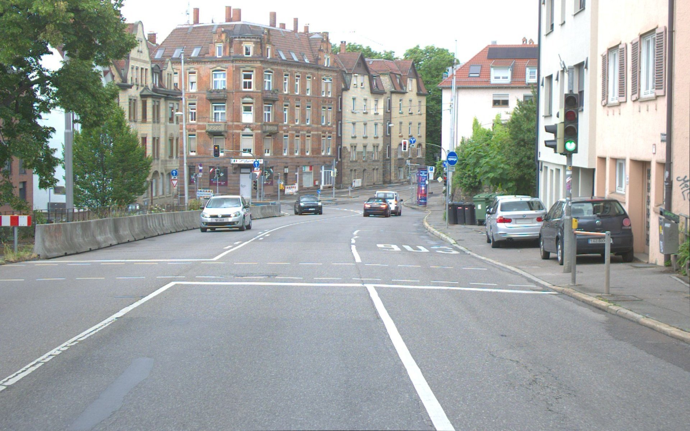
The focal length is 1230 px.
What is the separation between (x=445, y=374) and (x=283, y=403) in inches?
83.0

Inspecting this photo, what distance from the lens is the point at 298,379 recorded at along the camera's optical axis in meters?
10.4

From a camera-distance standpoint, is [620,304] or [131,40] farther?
[131,40]

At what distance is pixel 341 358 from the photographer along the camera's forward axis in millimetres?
11982

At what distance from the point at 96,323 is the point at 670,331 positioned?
271 inches

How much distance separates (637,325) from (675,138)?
9483 mm

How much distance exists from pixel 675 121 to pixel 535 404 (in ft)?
53.8

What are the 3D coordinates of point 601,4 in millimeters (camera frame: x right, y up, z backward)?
(7016, 5581, -33430)

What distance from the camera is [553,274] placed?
2514 centimetres

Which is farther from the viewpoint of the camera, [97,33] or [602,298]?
[97,33]

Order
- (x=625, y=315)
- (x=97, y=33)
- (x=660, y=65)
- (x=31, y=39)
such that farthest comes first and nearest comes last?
(x=97, y=33), (x=31, y=39), (x=660, y=65), (x=625, y=315)

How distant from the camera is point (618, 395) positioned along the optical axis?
9.90 m

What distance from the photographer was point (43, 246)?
32794 mm

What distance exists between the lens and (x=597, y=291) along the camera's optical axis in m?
21.1

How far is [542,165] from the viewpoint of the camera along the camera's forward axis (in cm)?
4689

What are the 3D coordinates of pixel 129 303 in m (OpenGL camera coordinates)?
(-2.98, -1.28, -17.21)

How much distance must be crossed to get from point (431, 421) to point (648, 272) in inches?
638

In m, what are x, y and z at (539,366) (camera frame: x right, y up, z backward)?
(1.84, -1.45, -11.54)

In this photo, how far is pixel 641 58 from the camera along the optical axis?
2837cm

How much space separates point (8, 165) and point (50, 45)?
4.70m

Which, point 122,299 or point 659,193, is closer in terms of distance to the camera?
point 122,299

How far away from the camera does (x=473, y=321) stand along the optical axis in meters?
15.7

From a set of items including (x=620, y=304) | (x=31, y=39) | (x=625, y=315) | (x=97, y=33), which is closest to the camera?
(x=625, y=315)
